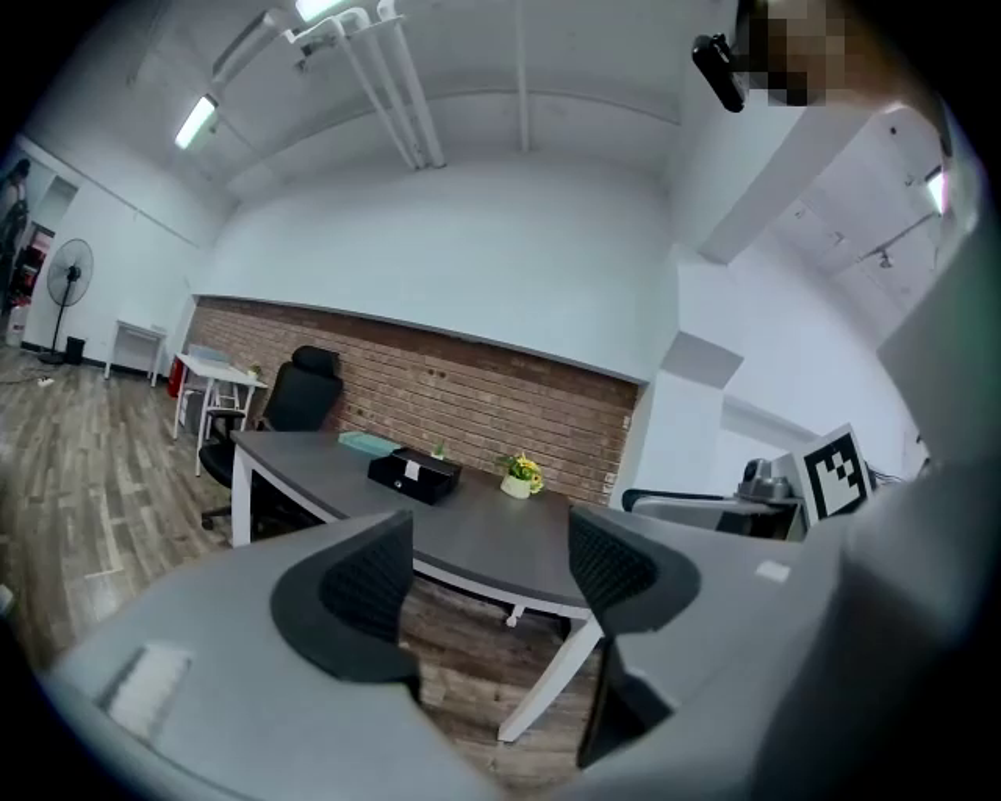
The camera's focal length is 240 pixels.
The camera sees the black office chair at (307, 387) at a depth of 121.6 centimetres.
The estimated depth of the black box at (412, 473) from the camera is 71.8 centimetres.
